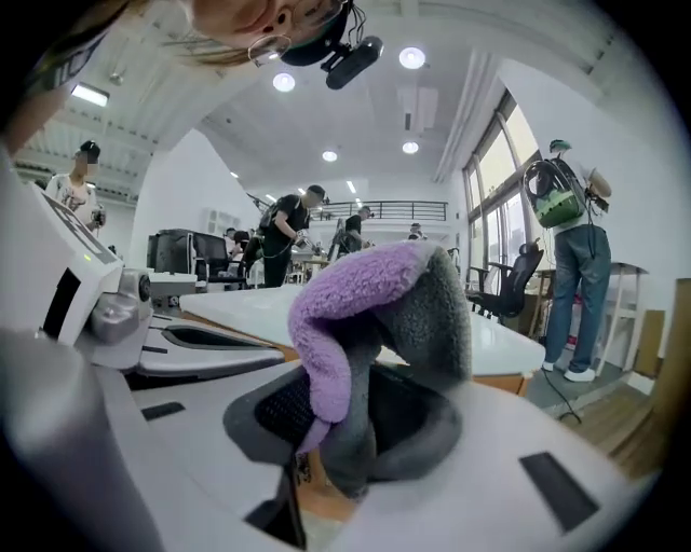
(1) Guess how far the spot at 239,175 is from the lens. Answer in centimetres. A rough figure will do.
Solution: 478
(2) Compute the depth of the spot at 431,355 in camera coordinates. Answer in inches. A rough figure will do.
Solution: 3
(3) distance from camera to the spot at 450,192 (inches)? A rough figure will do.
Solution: 175
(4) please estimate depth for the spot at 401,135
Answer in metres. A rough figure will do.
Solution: 3.62
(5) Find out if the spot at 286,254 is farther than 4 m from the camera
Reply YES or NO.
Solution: NO.
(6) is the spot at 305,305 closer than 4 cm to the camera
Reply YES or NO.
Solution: NO.
